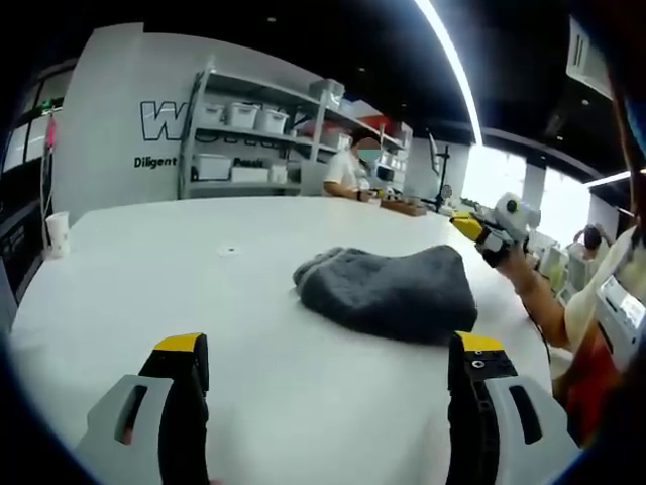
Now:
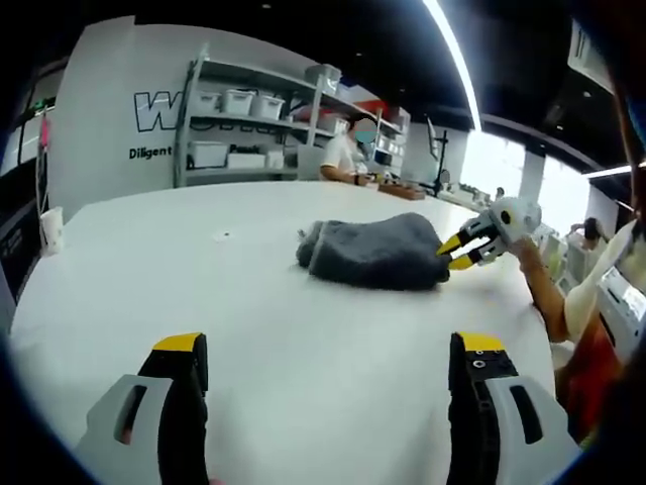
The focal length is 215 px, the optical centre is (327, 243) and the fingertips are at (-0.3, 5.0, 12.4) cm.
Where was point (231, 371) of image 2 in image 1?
[233, 385]
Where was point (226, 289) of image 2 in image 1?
[229, 304]
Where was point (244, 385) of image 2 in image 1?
[246, 399]
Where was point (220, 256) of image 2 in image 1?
[223, 271]
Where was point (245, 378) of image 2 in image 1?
[247, 392]
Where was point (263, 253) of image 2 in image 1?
[267, 269]
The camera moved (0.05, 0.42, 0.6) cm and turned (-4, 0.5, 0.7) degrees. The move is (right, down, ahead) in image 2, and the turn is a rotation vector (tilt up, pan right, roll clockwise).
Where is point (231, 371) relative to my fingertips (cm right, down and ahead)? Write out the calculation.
Same point in image 1: (233, 385)
Lens distortion: too large to triangulate
Depth ≈ 14.1 cm
Right of the camera ≈ -7.9 cm
Down from the camera ≈ 10.6 cm
From the fingertips = (right, down, depth) − fingertips = (-7.9, 10.6, 14.1) − (-0.3, 5.0, 12.4) = (-7.6, 5.6, 1.7) cm
Would the fingertips close on that exact spot? no
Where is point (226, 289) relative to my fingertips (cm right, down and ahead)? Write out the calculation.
Same point in image 1: (229, 304)
Lens distortion: small
Without the rotation = (229, 304) rotated by (4, -0.5, -0.7) degrees = (229, 289)
Shift in x = 229 − 226 = 3 px, too small to triangulate
Depth ≈ 23.8 cm
Right of the camera ≈ -12.3 cm
Down from the camera ≈ 5.7 cm
From the fingertips = (right, down, depth) − fingertips = (-12.3, 5.7, 23.8) − (-0.3, 5.0, 12.4) = (-12.0, 0.7, 11.4) cm
Would the fingertips close on that exact spot? no
